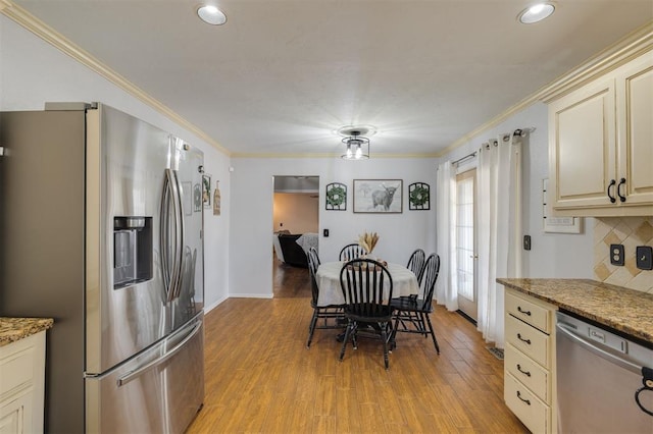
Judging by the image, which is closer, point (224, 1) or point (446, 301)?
point (224, 1)

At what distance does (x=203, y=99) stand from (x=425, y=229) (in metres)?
3.82

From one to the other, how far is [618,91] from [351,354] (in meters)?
2.76

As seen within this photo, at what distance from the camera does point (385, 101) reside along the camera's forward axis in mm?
2791

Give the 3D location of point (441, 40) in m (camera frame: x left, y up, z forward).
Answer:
(-0.70, 1.08, 1.83)

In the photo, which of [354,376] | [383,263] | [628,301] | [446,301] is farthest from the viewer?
[446,301]

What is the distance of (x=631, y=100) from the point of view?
1.49m

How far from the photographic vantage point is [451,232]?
4.40m

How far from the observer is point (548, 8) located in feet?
5.06

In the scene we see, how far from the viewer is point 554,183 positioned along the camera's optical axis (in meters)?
1.99

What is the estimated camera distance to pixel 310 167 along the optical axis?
5043 millimetres

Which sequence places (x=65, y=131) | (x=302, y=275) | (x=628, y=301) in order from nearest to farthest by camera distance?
(x=65, y=131) < (x=628, y=301) < (x=302, y=275)

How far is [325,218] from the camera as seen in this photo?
5.05 meters

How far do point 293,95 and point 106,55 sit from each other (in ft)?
4.43

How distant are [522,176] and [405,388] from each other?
86.4 inches

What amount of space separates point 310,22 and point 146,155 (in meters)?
1.14

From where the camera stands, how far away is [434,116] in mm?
3232

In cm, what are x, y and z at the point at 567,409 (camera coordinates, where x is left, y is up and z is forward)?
(-123, -98, 152)

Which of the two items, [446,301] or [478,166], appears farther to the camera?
[446,301]

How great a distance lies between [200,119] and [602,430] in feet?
12.9

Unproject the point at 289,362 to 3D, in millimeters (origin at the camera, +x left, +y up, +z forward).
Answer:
(346, -1349, 2781)

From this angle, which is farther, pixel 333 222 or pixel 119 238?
pixel 333 222

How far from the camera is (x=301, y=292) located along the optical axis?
5.43 metres
